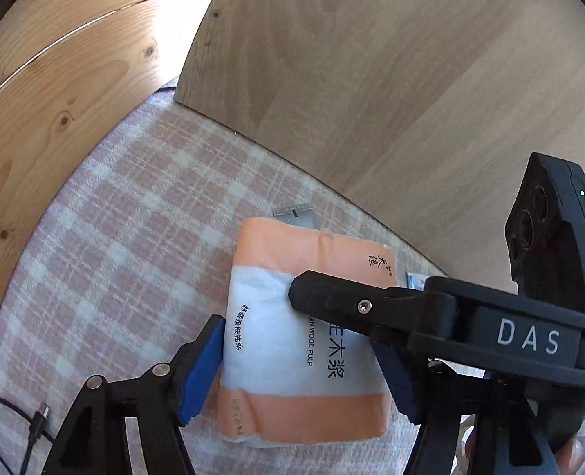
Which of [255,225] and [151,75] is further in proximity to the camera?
[151,75]

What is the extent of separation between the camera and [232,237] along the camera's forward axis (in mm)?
142

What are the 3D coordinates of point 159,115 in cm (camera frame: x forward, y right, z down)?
(14.8, -9.7, -8.9)

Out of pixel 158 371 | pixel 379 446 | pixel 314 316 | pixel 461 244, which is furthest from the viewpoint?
pixel 461 244

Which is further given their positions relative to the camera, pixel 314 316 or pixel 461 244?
pixel 461 244

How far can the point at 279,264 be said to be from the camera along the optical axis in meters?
0.099

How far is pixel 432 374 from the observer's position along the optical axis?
0.204 feet

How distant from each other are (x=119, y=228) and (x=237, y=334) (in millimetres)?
89

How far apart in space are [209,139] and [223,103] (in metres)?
0.028

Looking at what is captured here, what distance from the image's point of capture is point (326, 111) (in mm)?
142

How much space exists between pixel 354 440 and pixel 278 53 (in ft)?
0.657

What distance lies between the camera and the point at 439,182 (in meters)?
0.155

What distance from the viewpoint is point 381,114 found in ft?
0.438

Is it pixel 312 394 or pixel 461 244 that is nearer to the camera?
pixel 312 394

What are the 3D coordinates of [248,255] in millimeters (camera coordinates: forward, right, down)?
(98, -17, 7)

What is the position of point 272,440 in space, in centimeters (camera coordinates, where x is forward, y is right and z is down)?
(7.2, -0.8, 7.7)

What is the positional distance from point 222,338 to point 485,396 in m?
0.098

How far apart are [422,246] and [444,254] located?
0.027 metres

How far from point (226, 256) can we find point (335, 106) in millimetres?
111

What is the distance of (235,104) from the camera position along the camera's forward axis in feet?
0.495

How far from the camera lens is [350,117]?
14.1 cm

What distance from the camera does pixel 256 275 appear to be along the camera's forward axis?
0.096 metres

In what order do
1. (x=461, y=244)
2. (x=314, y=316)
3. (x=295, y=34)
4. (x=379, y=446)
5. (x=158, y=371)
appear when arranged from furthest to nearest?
(x=461, y=244) > (x=379, y=446) > (x=295, y=34) > (x=314, y=316) > (x=158, y=371)
